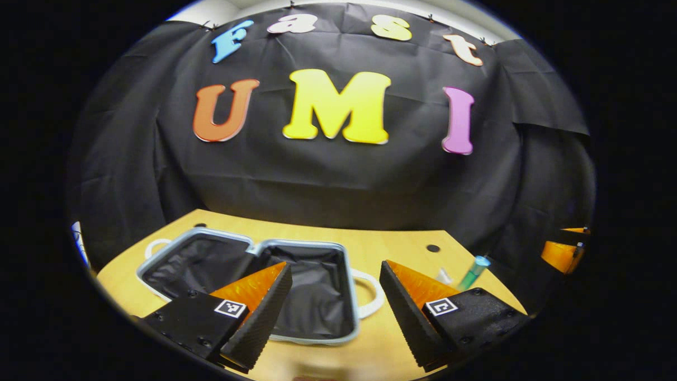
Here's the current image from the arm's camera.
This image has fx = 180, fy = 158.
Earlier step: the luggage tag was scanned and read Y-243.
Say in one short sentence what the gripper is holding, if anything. The gripper isn't holding anything.
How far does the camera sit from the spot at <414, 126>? 49.7 centimeters.
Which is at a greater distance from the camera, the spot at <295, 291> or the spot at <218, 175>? The spot at <218, 175>.
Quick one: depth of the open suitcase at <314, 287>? 29.9 centimeters.
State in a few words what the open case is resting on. On the wooden table
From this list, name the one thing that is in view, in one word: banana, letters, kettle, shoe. Letters
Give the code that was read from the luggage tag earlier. Y-243
